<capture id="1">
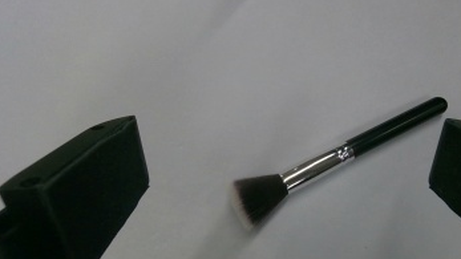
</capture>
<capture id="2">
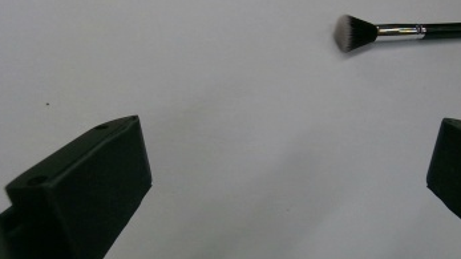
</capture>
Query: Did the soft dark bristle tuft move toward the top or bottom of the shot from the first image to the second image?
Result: top
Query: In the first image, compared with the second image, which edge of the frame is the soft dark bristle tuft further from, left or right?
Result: right
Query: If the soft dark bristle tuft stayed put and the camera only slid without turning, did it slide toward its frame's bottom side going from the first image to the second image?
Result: yes
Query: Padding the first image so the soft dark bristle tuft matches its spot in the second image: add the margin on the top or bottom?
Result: bottom
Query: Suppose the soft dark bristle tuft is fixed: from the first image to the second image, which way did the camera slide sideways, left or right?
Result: left
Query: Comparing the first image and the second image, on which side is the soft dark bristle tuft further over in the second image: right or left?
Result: right
